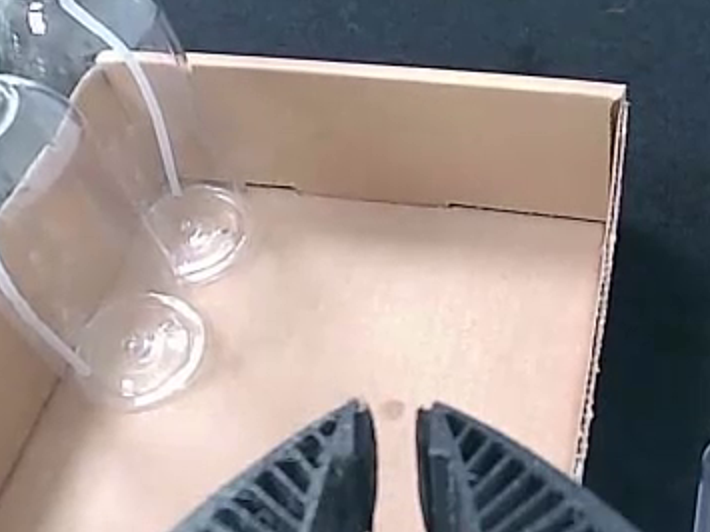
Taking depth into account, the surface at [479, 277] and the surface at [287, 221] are 63 mm apart.
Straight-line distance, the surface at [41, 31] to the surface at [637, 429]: 169 mm.
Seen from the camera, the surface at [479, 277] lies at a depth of 253 mm.
